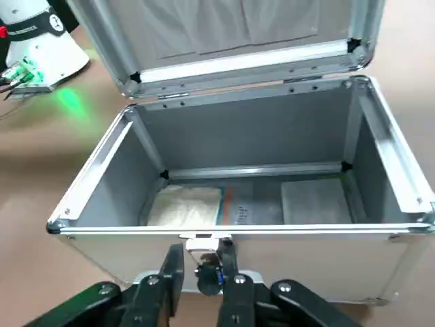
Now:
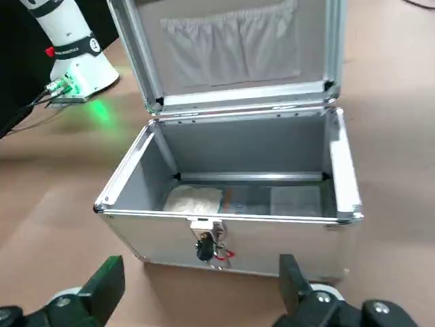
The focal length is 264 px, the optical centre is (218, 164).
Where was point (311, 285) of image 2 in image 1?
on the gripper
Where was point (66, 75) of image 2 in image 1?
[25, 60]
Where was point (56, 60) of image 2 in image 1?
[11, 43]
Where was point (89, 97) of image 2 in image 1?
[56, 85]
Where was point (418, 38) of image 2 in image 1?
out of view
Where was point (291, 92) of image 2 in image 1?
[307, 58]
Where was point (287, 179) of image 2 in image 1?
[300, 172]
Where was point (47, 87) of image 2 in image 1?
[3, 75]
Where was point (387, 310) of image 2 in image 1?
on the gripper
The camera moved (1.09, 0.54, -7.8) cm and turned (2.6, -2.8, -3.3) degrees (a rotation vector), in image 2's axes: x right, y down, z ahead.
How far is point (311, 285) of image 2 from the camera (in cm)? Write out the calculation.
Match in image 1: it moves with the camera, so can't triangulate
Depth ≈ 10.7 cm
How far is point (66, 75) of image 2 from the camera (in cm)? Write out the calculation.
Match in image 1: (25, 60)
Lens distortion: small
Corrected for the turn = (25, 60) rotated by (-2.6, 2.8, 3.3) degrees = (53, 67)
Disparity in x = 53 - 66 = -13 px
Pixels from centre = 53 - 218 = -165 px
Depth = (focal length · move right - pixels from centre · move ahead) / disparity = (264 · 1.09 - (-165) · (-7.8)) / (-13) = (287.76 - 1287) / (-13) = -999.24 / (-13) = 76.9 cm
